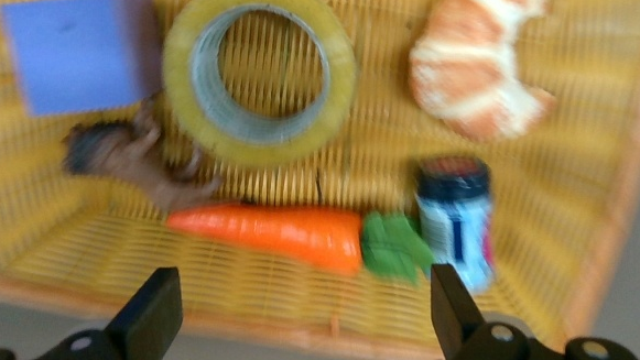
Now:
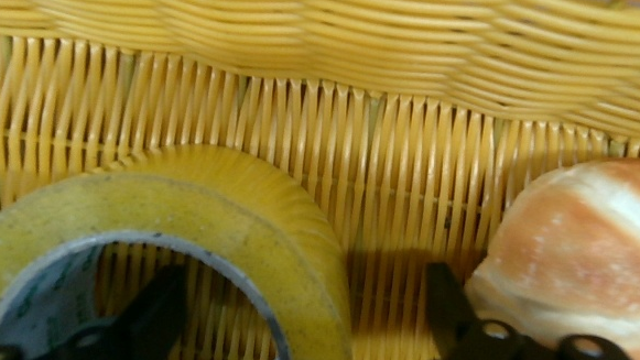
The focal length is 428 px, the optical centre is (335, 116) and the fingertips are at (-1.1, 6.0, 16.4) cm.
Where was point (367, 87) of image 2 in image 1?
out of view
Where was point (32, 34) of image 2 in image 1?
out of view
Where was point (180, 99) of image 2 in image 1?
out of view
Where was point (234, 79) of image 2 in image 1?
out of view
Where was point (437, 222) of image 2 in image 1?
[403, 24]
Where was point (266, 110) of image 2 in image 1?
out of view
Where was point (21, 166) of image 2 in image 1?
out of view
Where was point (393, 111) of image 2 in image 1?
out of view
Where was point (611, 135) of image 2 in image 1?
out of view
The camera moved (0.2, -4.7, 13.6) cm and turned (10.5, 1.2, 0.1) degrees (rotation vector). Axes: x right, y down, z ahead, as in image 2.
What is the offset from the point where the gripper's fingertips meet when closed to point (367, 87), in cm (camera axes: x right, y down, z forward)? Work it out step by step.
Match in image 1: out of view, so can't triangulate
Depth ≈ 14.6 cm
Right of the camera = (x - centre x) · depth / focal length = (367 - 335) · 14.6 / 428 = 1.1 cm
Down from the camera = (y - centre y) · depth / focal length = (87 - 116) · 14.6 / 428 = -1.0 cm
From the fingertips = (right, down, depth) - fingertips = (1.1, -1.0, 14.6) - (-1.1, 6.0, 16.4) = (2.2, -7.0, -1.8) cm
If I closed now, would that point be between the fingertips? no
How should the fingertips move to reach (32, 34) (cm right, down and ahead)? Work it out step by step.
Match in image 1: out of view, so can't triangulate
Depth ≈ 14.5 cm
Right of the camera = (x - centre x) · depth / focal length = (32 - 335) · 14.5 / 428 = -10.3 cm
Down from the camera = (y - centre y) · depth / focal length = (34 - 116) · 14.5 / 428 = -2.8 cm
From the fingertips = (right, down, depth) - fingertips = (-10.3, -2.8, 14.5) - (-1.1, 6.0, 16.4) = (-9.2, -8.8, -1.9) cm
If I closed now, would that point be between the fingertips? no
